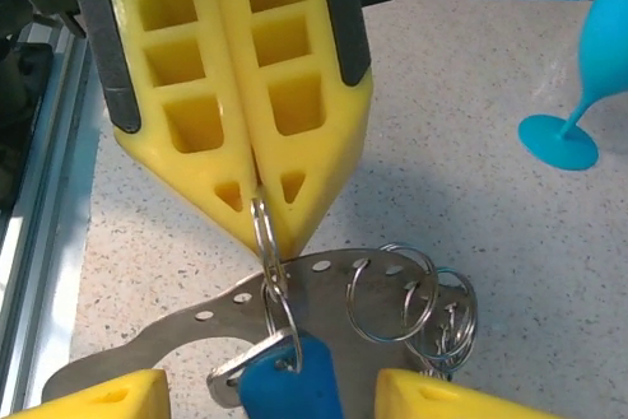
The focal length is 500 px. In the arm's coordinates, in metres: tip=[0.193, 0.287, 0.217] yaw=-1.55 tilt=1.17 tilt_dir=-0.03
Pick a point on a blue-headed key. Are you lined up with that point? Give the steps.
Blue-headed key: at (293, 406)
Going straight down, the gripper lands at: (269, 405)
Offset right in the picture ≈ 0.005 m
Offset up in the picture ≈ 0.001 m
Picture right, in the arm's axes = (cos(yaw), sin(yaw)) = (cos(-1.55), sin(-1.55)) = (0.021, -1.000)
Picture up, in the arm's axes = (-sin(yaw), cos(yaw)) = (1.000, 0.021)
Move = offset right × picture right + offset up × picture up = 0.005 × (0.021, -1.000) + 0.001 × (1.000, 0.021) = (0.001, -0.005) m
Target = tip + move = (0.193, 0.287) + (0.001, -0.005) = (0.194, 0.282) m
Length of the move = √(0.001² + (-0.005)²) = 0.005 m
Lined up (within 0.02 m)? 0.005 < 0.02, so yes
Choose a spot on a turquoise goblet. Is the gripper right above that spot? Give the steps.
Turquoise goblet: at (618, 21)
Going straight down, the gripper lands at: (269, 405)
Offset right in the picture ≈ 0.262 m
Offset up in the picture ≈ 0.300 m
Picture right, in the arm's axes = (cos(yaw), sin(yaw)) = (cos(-1.55), sin(-1.55)) = (0.021, -1.000)
Picture up, in the arm's axes = (-sin(yaw), cos(yaw)) = (1.000, 0.021)
Move = offset right × picture right + offset up × picture up = 0.262 × (0.021, -1.000) + 0.300 × (1.000, 0.021) = (0.306, -0.256) m
Target = tip + move = (0.193, 0.287) + (0.306, -0.256) = (0.499, 0.031) m
Length of the move = √(0.306² + (-0.256)²) = 0.399 m
Lined up (within 0.02 m)? 0.399 ≥ 0.02, so no
